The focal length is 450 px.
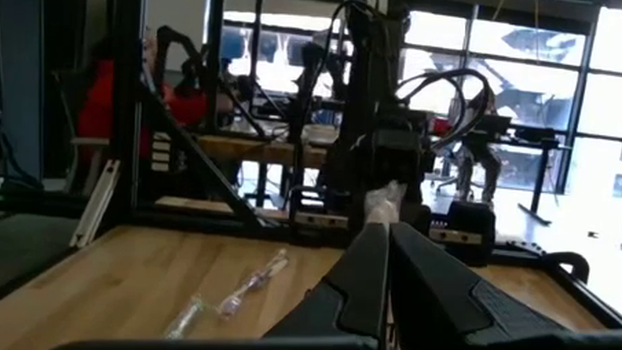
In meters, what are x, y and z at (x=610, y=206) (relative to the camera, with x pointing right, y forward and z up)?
(2.894, 4.067, -0.302)

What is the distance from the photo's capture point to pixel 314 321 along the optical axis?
62 mm

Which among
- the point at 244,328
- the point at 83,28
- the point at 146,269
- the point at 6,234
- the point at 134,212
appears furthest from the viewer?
the point at 83,28

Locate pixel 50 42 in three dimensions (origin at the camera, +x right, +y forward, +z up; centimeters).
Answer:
(-198.8, 359.5, 101.9)

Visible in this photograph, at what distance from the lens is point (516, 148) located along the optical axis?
3.956m

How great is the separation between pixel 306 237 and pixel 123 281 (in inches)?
11.00

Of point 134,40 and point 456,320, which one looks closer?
point 456,320

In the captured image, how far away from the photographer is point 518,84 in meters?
4.112

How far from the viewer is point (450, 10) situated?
13.290 feet

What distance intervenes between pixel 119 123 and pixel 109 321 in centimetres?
36.0

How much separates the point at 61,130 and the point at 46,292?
11.466 ft

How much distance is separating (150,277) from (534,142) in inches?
154.35

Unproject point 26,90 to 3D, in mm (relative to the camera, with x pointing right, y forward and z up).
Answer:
(-2022, 3374, 606)

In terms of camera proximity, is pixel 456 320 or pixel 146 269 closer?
pixel 456 320

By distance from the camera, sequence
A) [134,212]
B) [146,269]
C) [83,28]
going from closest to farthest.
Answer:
[146,269], [134,212], [83,28]

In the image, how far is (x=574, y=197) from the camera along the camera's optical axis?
13.812 ft

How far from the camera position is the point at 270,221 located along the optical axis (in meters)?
0.774

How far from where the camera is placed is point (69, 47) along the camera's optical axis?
3.604 meters

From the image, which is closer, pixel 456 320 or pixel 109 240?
pixel 456 320

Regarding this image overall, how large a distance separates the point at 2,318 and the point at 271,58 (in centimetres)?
386.2

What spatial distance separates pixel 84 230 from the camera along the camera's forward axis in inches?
27.01

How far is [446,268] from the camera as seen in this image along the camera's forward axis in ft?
0.258

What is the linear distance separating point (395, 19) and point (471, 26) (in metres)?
3.938
